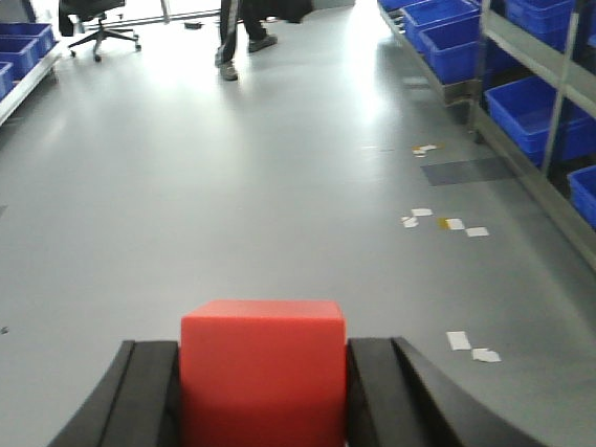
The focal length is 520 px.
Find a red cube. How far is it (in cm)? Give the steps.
Position in the image: (262, 361)
Edges: (182, 393), (345, 393)
Size in the image = 345 - 182 = 163 px
Physical size ≈ 3.3 cm
Depth = focal length * physical size / size in the image = 520 * 3.3 / 163 = 10.5 cm
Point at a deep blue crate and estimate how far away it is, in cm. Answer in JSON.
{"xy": [523, 104], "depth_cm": 202.2}
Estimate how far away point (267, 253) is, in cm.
180.3
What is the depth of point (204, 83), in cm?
331.4
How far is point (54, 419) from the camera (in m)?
1.35
